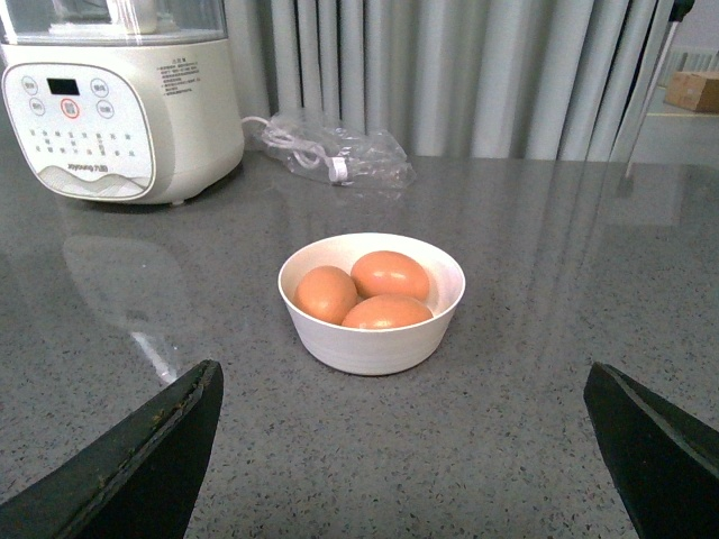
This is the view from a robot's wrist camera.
<question>camera to pixel (357,365) distance pls</question>
<answer>26.1 cm.</answer>
<question>Along the camera's viewing axis, how much farther is pixel (25,185) than pixel (484,329)?</question>
<answer>25.4 cm.</answer>
<question>how far is it pixel (62,380) to pixel (25,185)</question>
<answer>42.6 cm.</answer>
<question>Need depth of pixel (657,230) from the camera.</question>
<answer>45.7 cm.</answer>
<question>Range to pixel (181,206)?</question>
<answer>50.9 cm.</answer>
<question>How far is pixel (132,418) from where the picture was taken?</question>
<answer>7.8 cm.</answer>
<question>How far from the camera would you say pixel (62,380) is?</question>
<answer>27.0 cm.</answer>
